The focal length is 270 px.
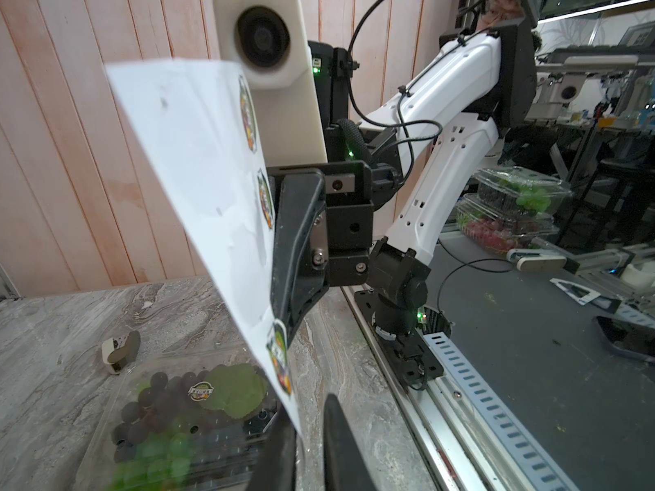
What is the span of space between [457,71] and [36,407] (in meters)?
0.657

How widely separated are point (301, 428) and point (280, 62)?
1.174 feet

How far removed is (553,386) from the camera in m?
0.398

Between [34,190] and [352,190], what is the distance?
2.246ft

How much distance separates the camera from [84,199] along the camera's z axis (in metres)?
0.535

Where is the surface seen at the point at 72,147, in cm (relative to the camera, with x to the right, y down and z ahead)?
(-48.7, -17.5, 49.8)

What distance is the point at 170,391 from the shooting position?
11.16 inches

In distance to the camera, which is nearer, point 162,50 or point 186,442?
point 186,442

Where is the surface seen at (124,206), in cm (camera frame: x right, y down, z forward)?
(-43.4, -7.7, 56.1)

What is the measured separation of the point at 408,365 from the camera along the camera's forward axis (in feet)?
1.344

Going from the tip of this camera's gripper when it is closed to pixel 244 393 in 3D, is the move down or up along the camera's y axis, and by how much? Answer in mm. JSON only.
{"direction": "down", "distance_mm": 100}

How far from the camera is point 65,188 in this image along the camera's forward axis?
518 millimetres

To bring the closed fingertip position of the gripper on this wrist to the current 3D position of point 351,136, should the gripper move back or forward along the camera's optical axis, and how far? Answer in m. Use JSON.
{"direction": "forward", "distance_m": 0.135}

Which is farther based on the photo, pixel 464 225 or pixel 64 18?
pixel 464 225

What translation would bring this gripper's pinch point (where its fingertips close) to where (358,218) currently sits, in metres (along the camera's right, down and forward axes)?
(0.024, -0.067, 0.069)

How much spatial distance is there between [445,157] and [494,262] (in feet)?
1.272

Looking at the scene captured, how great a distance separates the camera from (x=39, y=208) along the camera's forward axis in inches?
20.39

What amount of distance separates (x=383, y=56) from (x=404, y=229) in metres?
0.400

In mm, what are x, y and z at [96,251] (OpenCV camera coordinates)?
(-515, 13, 580)

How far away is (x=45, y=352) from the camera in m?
0.413

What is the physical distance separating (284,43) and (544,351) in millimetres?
539

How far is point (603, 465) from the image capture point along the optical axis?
318 mm

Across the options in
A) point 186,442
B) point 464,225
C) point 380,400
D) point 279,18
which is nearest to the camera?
point 279,18

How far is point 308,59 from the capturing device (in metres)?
0.121

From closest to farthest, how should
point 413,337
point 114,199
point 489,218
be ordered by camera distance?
point 413,337 → point 114,199 → point 489,218

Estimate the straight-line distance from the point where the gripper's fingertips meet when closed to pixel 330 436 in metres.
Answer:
0.022
